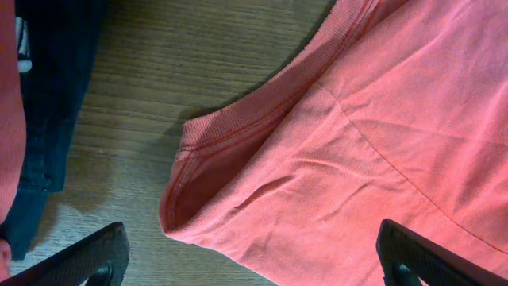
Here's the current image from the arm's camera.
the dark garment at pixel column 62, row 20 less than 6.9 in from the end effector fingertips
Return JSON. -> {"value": true}
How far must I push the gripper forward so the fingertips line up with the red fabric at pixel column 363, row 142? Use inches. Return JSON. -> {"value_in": 3.1}
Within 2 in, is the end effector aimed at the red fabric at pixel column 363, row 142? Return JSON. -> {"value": false}
